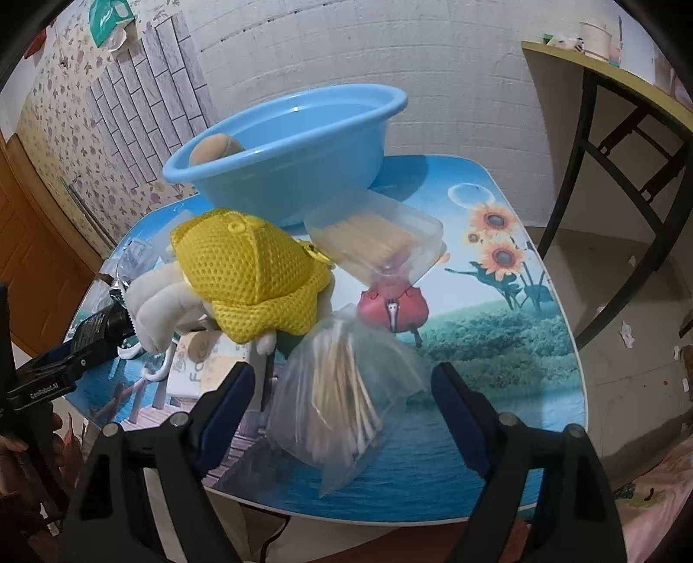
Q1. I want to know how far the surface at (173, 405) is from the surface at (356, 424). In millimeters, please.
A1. around 129 millimeters

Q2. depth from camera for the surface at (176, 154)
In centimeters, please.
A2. around 22.1 centimeters

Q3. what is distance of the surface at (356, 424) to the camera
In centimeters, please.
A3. around 12.5 centimeters

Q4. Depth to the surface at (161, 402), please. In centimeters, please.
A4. around 15.0 centimeters

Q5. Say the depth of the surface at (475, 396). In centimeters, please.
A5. around 7.9 centimeters

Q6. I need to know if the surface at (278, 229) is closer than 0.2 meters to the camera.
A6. yes

